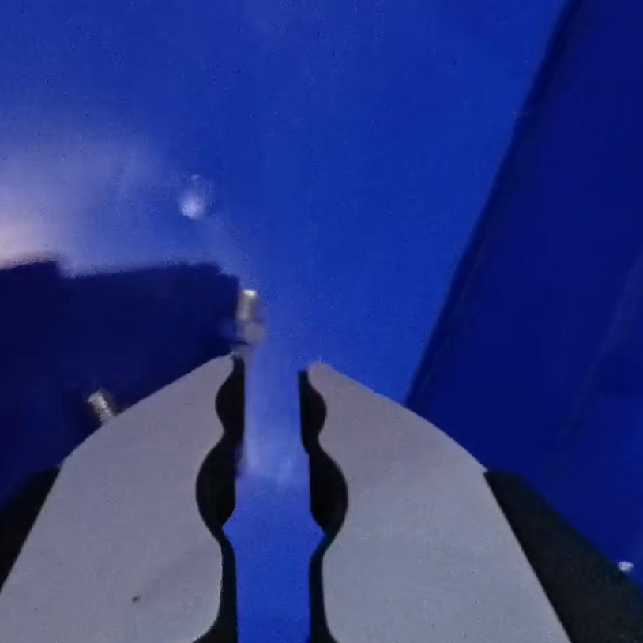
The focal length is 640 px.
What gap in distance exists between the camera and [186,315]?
156 mm

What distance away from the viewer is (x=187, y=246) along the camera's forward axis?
0.506ft

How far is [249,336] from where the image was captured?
161mm

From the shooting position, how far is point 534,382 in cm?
17.8

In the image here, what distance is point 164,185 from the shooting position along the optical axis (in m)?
0.149
